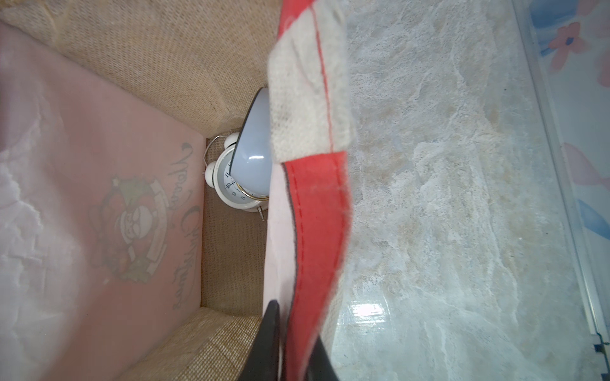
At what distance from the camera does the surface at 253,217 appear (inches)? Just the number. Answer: 11.9
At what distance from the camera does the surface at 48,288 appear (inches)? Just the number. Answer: 6.0
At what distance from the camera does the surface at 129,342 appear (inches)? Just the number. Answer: 8.3
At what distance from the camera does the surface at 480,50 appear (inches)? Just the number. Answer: 11.2
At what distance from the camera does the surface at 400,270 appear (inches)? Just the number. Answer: 11.0
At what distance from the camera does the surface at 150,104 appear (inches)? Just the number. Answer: 8.5
